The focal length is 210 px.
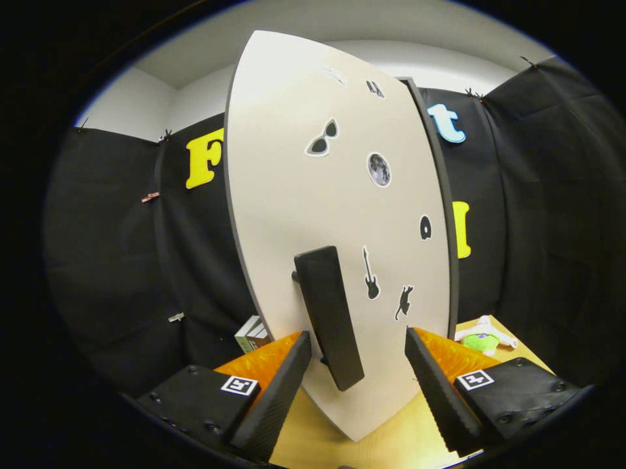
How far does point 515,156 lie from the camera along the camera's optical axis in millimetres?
527

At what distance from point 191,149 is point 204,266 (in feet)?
2.149

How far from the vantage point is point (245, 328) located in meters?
0.575

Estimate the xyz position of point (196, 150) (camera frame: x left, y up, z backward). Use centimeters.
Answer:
(59.7, 47.1, -86.4)

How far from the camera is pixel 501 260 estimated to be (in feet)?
2.204

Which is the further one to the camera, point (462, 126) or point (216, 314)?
point (216, 314)

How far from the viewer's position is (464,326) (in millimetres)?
606

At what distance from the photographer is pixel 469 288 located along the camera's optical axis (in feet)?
2.401

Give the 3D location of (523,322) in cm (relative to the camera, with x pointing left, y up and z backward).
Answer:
(-94.6, -47.6, -53.3)

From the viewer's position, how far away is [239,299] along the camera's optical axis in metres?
0.848

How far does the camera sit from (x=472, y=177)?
2.208ft

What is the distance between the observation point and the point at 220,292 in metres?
0.841

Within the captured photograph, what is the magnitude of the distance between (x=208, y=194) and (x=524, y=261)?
142.8cm

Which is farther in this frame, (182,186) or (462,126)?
(182,186)

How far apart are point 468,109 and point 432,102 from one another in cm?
19.1

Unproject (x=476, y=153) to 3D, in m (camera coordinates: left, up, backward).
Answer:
(-0.667, 0.417, -0.649)

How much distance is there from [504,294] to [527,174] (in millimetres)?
652

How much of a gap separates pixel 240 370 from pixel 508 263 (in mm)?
1061

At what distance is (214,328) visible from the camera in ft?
2.778

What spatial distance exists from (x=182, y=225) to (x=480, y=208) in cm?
131.0
